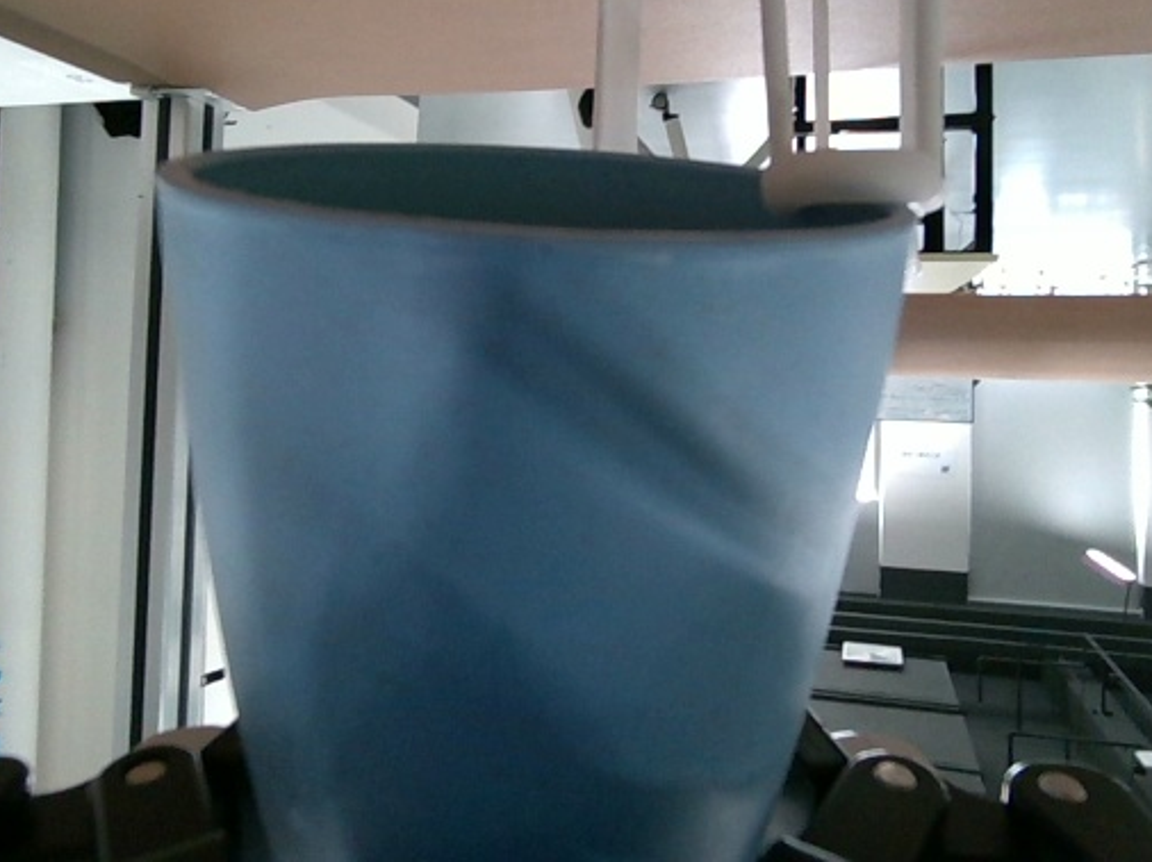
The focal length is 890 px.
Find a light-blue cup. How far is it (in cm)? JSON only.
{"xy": [531, 405], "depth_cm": 6.9}
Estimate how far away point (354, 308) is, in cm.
6.8
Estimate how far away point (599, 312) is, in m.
0.067
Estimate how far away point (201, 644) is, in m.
0.621
